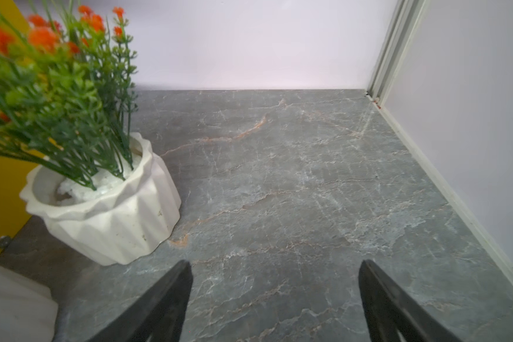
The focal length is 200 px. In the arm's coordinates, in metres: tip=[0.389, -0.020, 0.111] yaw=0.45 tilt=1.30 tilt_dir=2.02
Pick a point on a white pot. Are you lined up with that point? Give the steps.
White pot: at (115, 227)
Spot straight below the gripper: (273, 321)
Gap right in the picture ≈ -0.119 m
Gap up in the picture ≈ 0.041 m
Picture right, in the arm's axes = (cos(yaw), sin(yaw)) = (cos(0.45), sin(0.45)) = (0.900, 0.435)
Picture up, in the arm's axes = (-sin(yaw), cos(yaw)) = (-0.435, 0.900)
Move = gap right * picture right + gap up * picture up = -0.119 * (0.900, 0.435) + 0.041 * (-0.435, 0.900) = (-0.125, -0.015) m
New position = tip + move = (0.389, -0.020) + (-0.125, -0.015) = (0.264, -0.035) m
Length of the move = sqrt((-0.125)^2 + (-0.015)^2) = 0.126 m
Lined up (within 0.02 m)? 0.126 >= 0.02, so no
